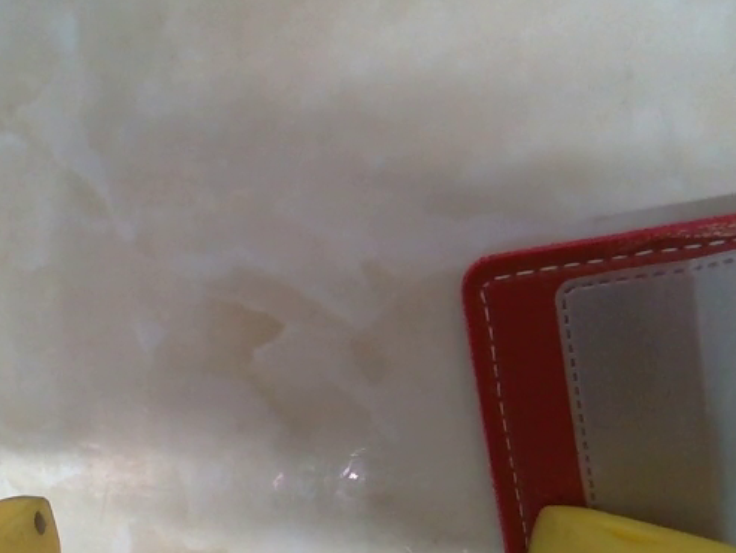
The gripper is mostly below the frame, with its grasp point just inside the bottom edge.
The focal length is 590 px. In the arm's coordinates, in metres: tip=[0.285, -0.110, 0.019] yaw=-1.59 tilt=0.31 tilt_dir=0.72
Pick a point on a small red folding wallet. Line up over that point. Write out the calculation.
Small red folding wallet: at (624, 347)
Going straight down, the gripper lands at: (308, 498)
Offset right in the image ≈ 0.046 m
Offset up in the image ≈ 0.031 m
Image right, in the arm's axes = (cos(yaw), sin(yaw)) = (cos(-1.59), sin(-1.59)) = (-0.019, -1.000)
Image up, in the arm's axes = (-sin(yaw), cos(yaw)) = (1.000, -0.019)
Move = offset right · image right + offset up · image up = 0.046 · (-0.019, -1.000) + 0.031 · (1.000, -0.019) = (0.030, -0.047) m
Target = tip + move = (0.285, -0.110) + (0.030, -0.047) = (0.315, -0.157) m
Distance to move = √(0.030² + (-0.047)²) = 0.056 m
Lined up to begin with (within 0.02 m)? 0.056 ≥ 0.02, so no
